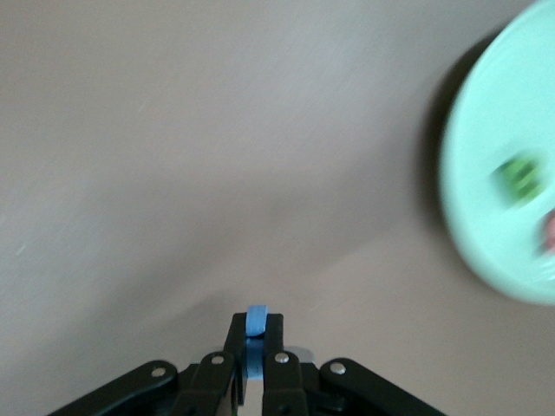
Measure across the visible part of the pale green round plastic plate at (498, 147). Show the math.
Actual size ≈ 16.9 cm
Edge pixels: (497, 37), (497, 289)
Size in pixels = 289 − 37 = 252 px
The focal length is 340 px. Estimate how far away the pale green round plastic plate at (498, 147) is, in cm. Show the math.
Depth = focal length × actual size ÷ size in pixels = 340 × 16.9 ÷ 252 = 22.8 cm
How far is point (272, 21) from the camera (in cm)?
20.2
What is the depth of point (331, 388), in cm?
10.4
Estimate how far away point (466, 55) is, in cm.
21.7
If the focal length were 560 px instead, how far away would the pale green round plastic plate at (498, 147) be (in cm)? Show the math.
Depth = focal length × actual size ÷ size in pixels = 560 × 16.9 ÷ 252 = 37.6 cm
